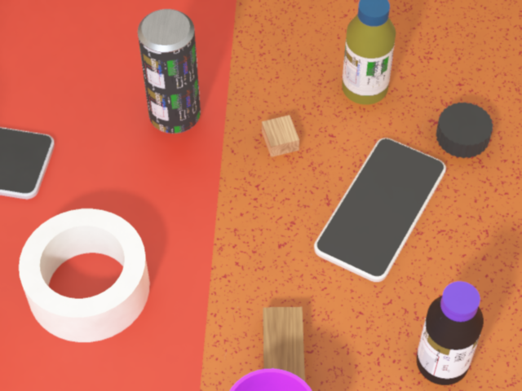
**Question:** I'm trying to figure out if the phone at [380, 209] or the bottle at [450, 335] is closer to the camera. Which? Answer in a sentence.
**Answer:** The bottle is nearer the lens.

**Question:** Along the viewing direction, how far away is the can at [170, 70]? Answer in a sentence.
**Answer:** It's about 1.092m away.

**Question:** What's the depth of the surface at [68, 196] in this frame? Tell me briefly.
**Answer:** 1.137m from the camera.

